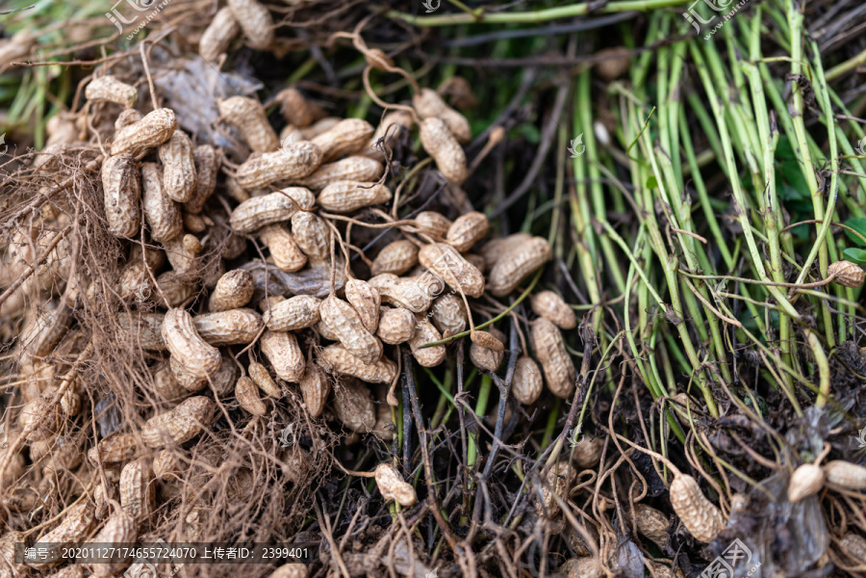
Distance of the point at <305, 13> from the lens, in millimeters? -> 331 millimeters
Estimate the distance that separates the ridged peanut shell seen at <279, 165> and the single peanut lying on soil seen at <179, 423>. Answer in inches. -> 4.4 inches
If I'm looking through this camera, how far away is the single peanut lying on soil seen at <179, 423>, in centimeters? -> 24.5 centimeters
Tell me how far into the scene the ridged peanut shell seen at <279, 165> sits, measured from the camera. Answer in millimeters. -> 270 millimeters
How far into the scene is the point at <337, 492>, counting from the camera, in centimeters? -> 25.8 centimeters
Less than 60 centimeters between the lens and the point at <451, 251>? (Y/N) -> Y
